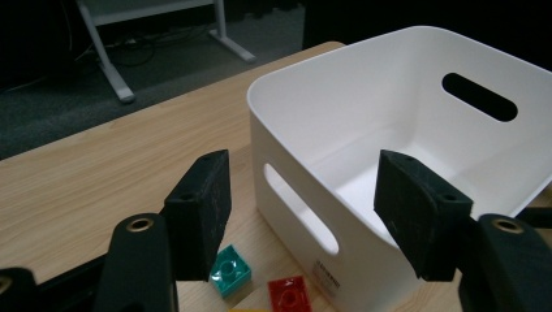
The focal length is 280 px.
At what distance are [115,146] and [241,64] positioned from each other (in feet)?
4.772

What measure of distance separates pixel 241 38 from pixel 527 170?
1929mm

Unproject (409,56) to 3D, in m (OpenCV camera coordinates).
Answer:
(0.156, -0.117, 0.329)

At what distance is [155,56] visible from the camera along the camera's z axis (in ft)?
5.670

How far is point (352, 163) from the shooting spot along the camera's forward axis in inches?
14.08

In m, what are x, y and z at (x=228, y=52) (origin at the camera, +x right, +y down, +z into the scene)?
(-0.306, -0.666, 1.805)

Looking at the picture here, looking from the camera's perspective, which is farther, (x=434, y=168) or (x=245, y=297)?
(x=434, y=168)

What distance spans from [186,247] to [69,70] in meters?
1.793

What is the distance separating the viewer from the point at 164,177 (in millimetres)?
336

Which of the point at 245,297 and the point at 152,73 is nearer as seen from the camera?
the point at 245,297

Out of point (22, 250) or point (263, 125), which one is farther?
point (22, 250)

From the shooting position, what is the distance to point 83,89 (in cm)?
147.1

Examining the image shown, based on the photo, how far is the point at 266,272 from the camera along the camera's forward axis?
0.268 m

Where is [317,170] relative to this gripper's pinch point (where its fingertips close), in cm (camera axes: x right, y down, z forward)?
(4.0, 1.0, 23.1)

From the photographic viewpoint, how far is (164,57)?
1.726 meters

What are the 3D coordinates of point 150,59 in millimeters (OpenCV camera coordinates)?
(-766, -593, 1710)

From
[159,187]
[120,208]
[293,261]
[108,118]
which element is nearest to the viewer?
[293,261]

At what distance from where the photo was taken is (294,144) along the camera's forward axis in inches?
12.26

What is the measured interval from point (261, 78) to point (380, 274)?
15.9cm

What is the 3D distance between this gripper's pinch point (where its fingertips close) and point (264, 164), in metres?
0.107

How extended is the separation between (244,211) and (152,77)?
59.52 inches

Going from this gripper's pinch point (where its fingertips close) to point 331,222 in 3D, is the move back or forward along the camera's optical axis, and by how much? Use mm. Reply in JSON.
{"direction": "forward", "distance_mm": 56}

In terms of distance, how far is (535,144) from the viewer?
275mm

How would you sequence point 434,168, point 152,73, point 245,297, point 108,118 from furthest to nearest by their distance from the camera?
1. point 152,73
2. point 108,118
3. point 434,168
4. point 245,297

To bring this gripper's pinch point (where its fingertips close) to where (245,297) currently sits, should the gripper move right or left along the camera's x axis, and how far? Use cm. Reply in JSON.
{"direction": "left", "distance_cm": 3.7}

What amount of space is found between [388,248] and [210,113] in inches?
13.35

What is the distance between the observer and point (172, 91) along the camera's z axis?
1.492 meters
